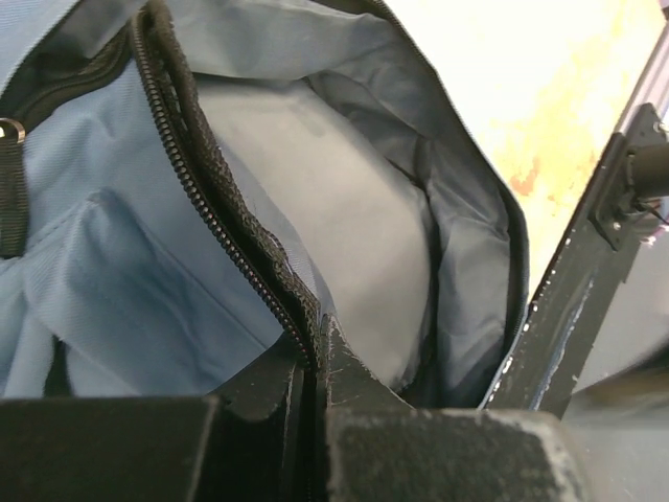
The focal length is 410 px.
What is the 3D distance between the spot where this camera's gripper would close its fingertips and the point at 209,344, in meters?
0.085

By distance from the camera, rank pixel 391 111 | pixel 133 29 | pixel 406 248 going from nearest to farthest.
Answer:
1. pixel 133 29
2. pixel 391 111
3. pixel 406 248

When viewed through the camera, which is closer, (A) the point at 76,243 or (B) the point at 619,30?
(A) the point at 76,243

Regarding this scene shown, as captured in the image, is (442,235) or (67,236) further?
(442,235)

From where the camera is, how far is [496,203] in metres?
0.265

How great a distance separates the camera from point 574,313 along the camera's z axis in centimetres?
45.1

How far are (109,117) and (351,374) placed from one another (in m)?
0.169

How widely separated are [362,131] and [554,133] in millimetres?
272

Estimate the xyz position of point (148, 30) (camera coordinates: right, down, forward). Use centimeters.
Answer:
(-4.9, -5.7, 10.3)

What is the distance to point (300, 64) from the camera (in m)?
0.236

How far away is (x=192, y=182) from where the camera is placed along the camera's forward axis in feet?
0.322

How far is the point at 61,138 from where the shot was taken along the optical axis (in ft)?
0.583

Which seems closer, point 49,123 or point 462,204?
point 49,123

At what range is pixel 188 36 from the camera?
0.668 ft

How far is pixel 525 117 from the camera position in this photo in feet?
1.347

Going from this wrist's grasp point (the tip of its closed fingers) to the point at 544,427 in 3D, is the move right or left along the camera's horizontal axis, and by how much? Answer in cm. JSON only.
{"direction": "right", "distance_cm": 2.5}

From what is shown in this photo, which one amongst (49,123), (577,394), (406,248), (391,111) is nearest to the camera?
(49,123)

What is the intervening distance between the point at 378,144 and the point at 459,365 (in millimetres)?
161

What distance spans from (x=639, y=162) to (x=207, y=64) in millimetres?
502

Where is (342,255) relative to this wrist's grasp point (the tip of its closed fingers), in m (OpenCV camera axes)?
(0.009, -0.024, 0.123)

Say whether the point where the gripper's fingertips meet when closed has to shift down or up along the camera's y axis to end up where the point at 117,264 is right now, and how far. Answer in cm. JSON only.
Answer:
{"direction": "up", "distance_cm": 2.0}

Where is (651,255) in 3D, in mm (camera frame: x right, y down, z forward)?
(419, 2, 543)

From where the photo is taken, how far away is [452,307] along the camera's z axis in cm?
28.5

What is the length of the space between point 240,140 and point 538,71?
346 millimetres

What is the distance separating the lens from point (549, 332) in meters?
0.431

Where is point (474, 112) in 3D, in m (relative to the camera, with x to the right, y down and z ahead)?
(0.122, -0.131, 0.373)

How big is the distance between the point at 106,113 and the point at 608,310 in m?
0.543
